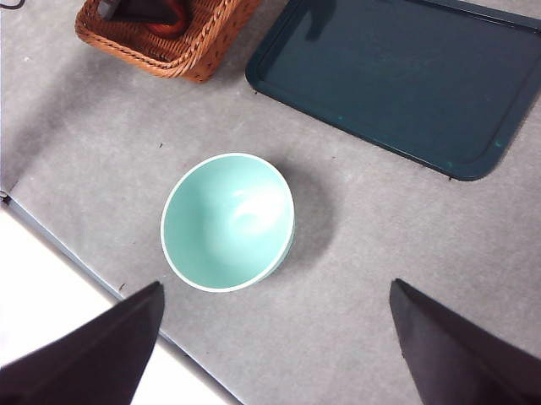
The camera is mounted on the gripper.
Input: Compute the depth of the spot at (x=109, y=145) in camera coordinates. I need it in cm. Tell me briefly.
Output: It's 45.2 cm away.
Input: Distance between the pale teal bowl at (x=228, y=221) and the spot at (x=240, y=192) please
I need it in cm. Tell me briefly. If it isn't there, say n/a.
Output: Around 3.1 cm, point to point.
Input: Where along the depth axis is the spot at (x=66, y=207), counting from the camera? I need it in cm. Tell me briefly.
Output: 44.1 cm or so.
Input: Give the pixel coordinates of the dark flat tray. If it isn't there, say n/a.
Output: (x=407, y=81)
